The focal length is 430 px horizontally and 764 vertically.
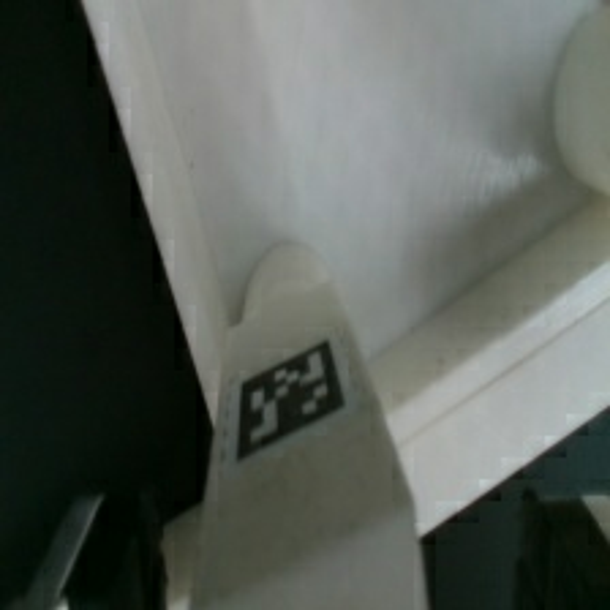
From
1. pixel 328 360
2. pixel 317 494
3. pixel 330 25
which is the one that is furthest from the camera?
pixel 330 25

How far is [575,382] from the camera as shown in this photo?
136 mm

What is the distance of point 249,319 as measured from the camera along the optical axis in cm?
11.8

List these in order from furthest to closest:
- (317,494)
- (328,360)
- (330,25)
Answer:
(330,25) → (328,360) → (317,494)

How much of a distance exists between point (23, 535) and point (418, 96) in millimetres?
167

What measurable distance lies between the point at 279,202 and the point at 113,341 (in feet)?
0.209

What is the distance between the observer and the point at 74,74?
5.19 inches

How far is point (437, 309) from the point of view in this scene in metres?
0.154

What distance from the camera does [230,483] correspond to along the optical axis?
0.243 feet

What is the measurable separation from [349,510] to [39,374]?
0.432 feet

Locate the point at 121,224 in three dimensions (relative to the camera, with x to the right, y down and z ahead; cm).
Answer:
(-6.2, -1.4, 14.1)

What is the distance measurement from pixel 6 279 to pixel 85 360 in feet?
0.093

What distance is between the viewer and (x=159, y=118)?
0.399ft

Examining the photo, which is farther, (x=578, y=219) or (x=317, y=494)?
(x=578, y=219)

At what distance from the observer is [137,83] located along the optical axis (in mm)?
110

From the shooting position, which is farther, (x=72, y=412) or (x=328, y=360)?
(x=72, y=412)

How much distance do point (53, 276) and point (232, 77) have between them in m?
0.070

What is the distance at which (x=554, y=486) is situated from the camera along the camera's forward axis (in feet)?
0.584

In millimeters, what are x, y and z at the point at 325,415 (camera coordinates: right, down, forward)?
(3, 12, 78)

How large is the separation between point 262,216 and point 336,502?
8.8 cm

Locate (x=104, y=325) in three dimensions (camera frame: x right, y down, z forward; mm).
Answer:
(-70, 5, 147)

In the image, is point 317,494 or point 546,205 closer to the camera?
point 317,494

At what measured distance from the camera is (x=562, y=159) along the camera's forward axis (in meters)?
0.147
